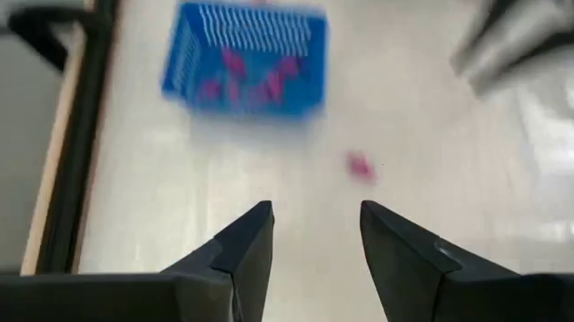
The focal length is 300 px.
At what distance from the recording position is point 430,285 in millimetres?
62

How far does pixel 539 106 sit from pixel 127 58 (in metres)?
0.513

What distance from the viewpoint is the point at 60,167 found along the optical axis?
28.7 centimetres

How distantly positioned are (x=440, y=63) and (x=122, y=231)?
0.420 meters

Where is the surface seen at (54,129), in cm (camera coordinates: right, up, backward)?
(-23.6, 3.2, -29.7)

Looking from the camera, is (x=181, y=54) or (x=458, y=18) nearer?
(x=181, y=54)

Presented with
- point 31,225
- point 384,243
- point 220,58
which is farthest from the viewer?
point 220,58

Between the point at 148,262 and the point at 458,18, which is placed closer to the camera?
the point at 148,262

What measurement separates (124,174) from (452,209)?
13.69 inches

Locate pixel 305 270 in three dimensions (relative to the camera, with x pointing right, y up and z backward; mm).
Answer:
(18, -106, -282)

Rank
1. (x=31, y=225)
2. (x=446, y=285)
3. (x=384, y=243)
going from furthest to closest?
(x=31, y=225)
(x=384, y=243)
(x=446, y=285)

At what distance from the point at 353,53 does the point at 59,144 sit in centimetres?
34.3

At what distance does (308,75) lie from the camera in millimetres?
342

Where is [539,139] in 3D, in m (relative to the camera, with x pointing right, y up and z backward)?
(0.308, 0.027, -0.351)

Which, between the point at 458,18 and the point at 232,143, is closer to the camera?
the point at 232,143

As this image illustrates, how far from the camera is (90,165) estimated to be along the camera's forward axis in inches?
11.88

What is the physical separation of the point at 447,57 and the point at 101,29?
42.6 centimetres

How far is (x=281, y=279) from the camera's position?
0.277 m

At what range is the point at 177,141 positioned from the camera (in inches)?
12.50

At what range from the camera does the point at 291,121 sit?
0.334 meters

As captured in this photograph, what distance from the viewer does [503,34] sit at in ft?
1.306

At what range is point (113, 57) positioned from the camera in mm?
347

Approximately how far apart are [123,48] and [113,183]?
169 millimetres
